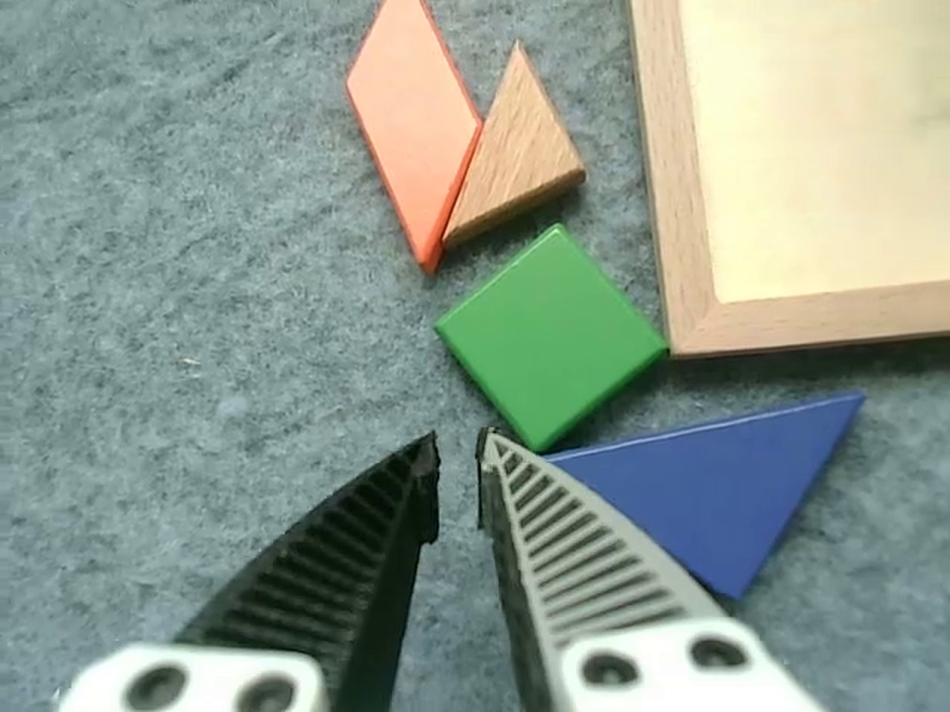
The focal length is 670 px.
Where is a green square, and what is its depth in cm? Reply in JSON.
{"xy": [549, 334], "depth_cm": 13.9}
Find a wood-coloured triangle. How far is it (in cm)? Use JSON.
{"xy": [515, 149], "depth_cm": 14.6}
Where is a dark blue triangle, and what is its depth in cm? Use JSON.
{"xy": [713, 481], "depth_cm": 12.9}
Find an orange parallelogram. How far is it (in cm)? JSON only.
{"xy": [413, 120], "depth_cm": 15.1}
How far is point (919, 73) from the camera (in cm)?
14.0
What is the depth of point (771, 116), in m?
0.144
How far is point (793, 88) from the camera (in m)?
0.144
